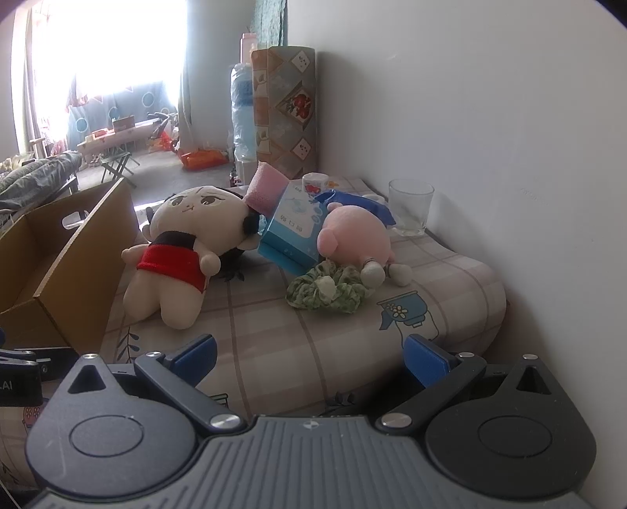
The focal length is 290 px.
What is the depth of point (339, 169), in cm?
80.4
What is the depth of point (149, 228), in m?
0.339
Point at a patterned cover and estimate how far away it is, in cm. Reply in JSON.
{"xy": [284, 359], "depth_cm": 24.9}
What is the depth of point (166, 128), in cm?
280.8
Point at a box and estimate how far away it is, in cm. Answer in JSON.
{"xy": [288, 242], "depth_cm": 32.3}
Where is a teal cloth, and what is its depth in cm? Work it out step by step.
Location: (303, 290)
Opposite edges: (290, 282), (369, 289)
Span in pixels = sqrt((369 - 290)^2 + (289 - 282)^2) = 79 px
True span ≈ 8.6 cm
Distance = focal length * true span / span in pixels = 290 * 8.6 / 79 = 31.6 cm
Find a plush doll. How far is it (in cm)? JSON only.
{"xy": [203, 225], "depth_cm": 31.6}
